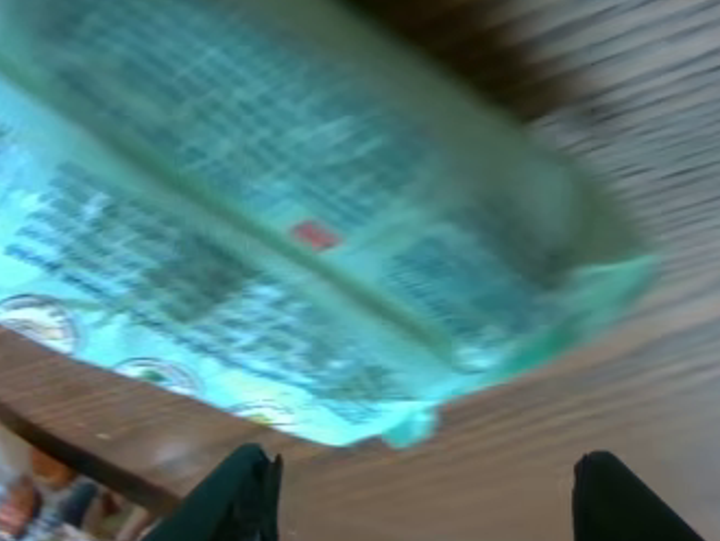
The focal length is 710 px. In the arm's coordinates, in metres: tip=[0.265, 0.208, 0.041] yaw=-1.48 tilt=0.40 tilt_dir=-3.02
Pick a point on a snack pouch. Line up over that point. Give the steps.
Snack pouch: at (90, 121)
Spot straight below the gripper: (443, 382)
Error right in the picture ~ -0.040 m
Error up in the picture ~ 0.043 m
Picture right, in the arm's axes = (cos(yaw), sin(yaw)) = (cos(-1.48), sin(-1.48)) = (0.091, -0.996)
Picture up, in the arm's axes = (-sin(yaw), cos(yaw)) = (0.996, 0.091)
Move = error right * picture right + error up * picture up = -0.040 * (0.091, -0.996) + 0.043 * (0.996, 0.091) = (0.039, 0.044) m
New position = tip + move = (0.265, 0.208) + (0.039, 0.044) = (0.304, 0.252) m
Distance to move = sqrt(0.039**2 + 0.044**2) = 0.059 m
Lined up to begin with (within 0.02 m)? 0.059 >= 0.02, so no
